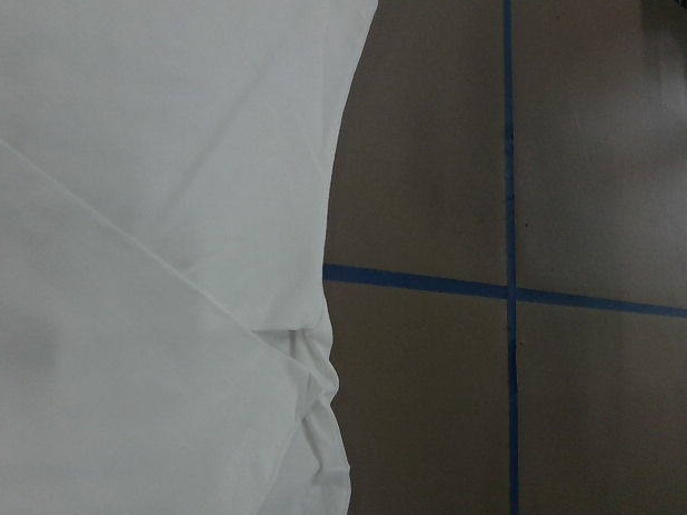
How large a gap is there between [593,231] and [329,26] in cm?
31.6

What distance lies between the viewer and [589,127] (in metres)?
0.50

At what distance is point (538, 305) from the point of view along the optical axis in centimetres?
41.9

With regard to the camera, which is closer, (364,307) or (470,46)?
(364,307)

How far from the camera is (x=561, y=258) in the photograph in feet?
1.47

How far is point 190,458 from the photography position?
240mm

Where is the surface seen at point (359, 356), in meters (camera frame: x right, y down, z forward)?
(0.010, 0.059, 0.309)

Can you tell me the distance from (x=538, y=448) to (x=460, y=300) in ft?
0.46

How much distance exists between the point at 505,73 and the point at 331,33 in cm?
18.1

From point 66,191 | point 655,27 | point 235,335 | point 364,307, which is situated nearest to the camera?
point 66,191

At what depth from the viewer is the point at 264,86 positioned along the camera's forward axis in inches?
11.30

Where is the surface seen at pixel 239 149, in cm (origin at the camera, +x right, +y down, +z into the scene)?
(-5.5, -5.7, 27.3)

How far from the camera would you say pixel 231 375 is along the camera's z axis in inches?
10.11

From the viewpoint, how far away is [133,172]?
0.788 ft

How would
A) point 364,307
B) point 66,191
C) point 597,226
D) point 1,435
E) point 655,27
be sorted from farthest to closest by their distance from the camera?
point 655,27 → point 597,226 → point 364,307 → point 66,191 → point 1,435

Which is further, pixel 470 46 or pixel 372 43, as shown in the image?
pixel 470 46

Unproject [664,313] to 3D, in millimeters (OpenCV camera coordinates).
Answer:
(346, 60, 553)

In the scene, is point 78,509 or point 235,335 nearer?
point 78,509

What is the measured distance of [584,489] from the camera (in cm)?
42.9

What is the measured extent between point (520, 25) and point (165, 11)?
12.65 inches

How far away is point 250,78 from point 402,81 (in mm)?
120

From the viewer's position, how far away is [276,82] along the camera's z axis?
0.959ft

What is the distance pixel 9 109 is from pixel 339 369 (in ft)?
0.67
